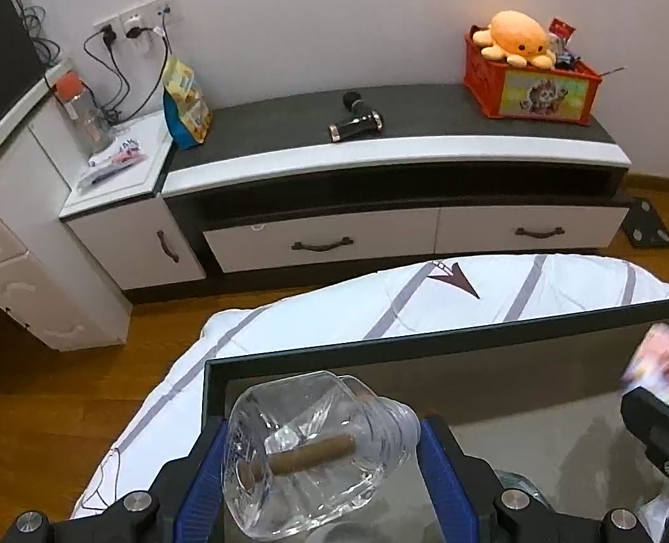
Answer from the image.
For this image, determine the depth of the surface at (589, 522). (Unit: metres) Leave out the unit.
0.061
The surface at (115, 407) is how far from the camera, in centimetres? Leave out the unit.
93.3
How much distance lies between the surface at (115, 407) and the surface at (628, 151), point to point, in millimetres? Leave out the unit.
1961
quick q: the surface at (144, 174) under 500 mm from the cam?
no
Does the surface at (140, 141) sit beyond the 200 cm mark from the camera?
no
